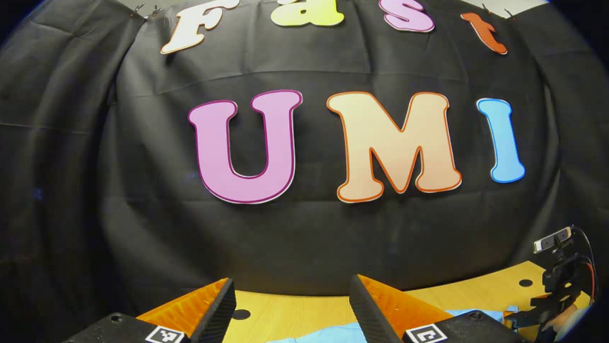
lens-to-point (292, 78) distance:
556 mm
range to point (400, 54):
540 mm
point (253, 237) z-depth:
539 mm
